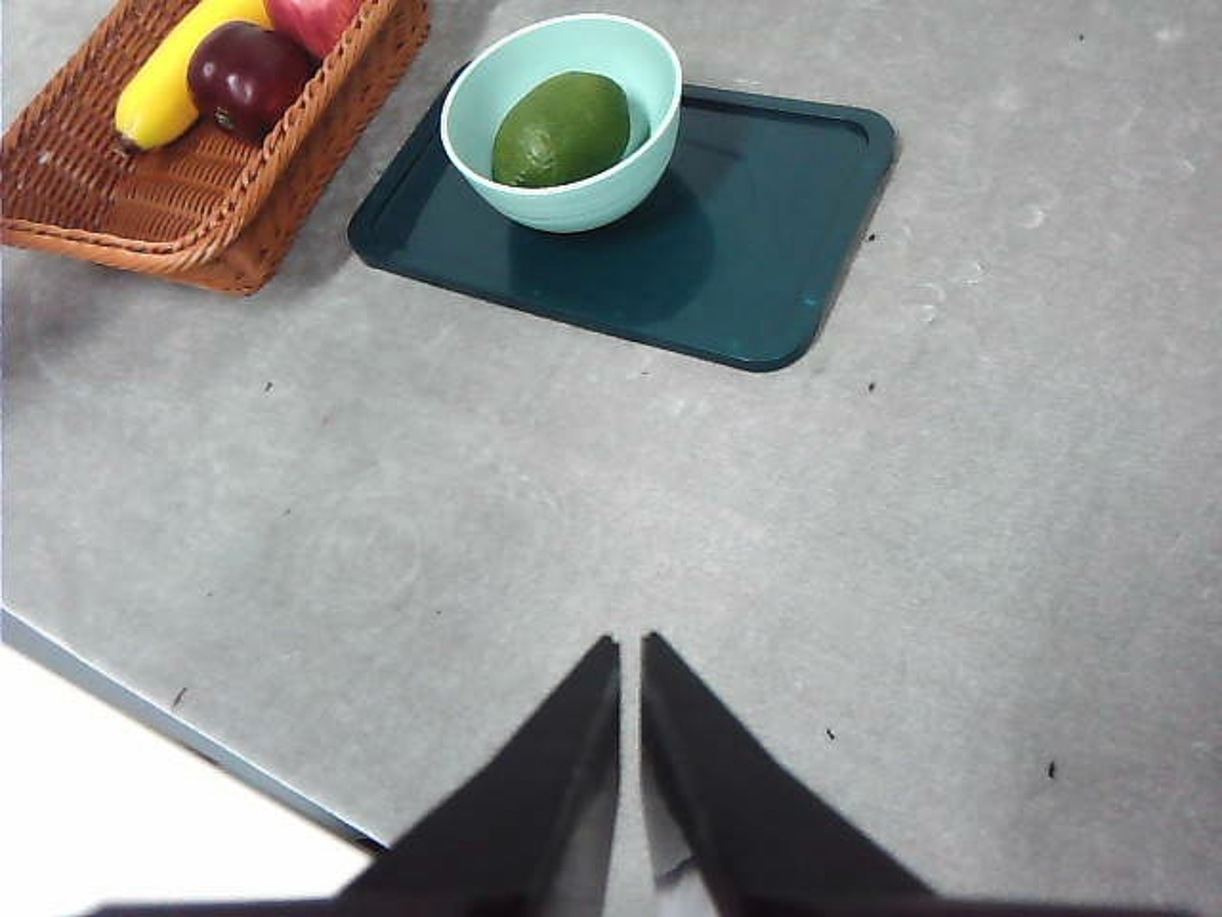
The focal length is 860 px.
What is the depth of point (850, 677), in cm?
32.2
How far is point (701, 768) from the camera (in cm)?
8.4
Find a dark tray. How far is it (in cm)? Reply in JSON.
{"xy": [764, 230], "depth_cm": 42.6}
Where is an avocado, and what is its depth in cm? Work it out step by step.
Location: (564, 128)
Edge pixels: (497, 130), (629, 130)
Span in pixels = 629 - 497 = 132 px
True span ≈ 6.5 cm
Distance from the camera = focal length * true span / span in pixels = 860 * 6.5 / 132 = 42.3 cm
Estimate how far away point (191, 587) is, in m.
0.397
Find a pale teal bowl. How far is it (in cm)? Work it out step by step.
Location: (575, 191)
Edge pixels: (440, 123), (678, 123)
Span in pixels = 678 - 440 = 238 px
True span ≈ 11.4 cm
Distance from the camera = focal length * true span / span in pixels = 860 * 11.4 / 238 = 41.2 cm
